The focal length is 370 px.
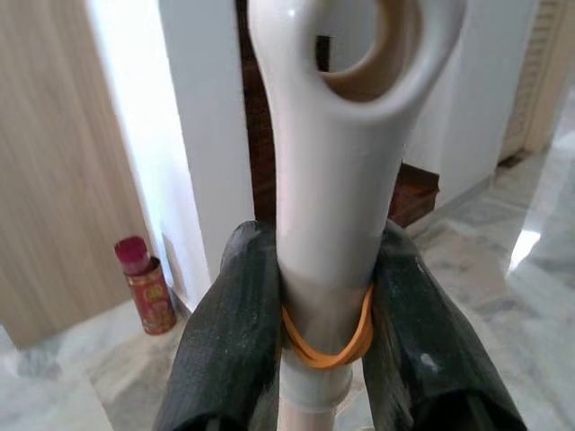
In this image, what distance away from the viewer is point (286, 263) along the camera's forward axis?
2.75 inches

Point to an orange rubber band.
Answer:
[327, 361]

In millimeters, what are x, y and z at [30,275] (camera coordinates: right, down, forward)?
(-711, 164, 994)

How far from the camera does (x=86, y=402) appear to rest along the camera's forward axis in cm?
90.9

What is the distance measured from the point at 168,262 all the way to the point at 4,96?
0.569m

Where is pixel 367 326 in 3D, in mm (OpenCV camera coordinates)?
(15, 22, 71)

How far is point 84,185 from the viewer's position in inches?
39.18

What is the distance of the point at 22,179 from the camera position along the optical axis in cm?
89.5

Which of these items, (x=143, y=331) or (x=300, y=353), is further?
(x=143, y=331)

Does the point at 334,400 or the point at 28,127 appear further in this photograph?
the point at 28,127

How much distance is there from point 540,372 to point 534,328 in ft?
0.520

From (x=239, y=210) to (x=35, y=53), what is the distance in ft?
1.932

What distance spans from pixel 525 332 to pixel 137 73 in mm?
1205

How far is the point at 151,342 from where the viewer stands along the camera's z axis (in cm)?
106.6

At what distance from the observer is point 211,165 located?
0.749 meters

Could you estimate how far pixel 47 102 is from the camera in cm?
87.4

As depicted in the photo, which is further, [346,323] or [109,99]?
[109,99]

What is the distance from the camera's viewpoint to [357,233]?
64 mm
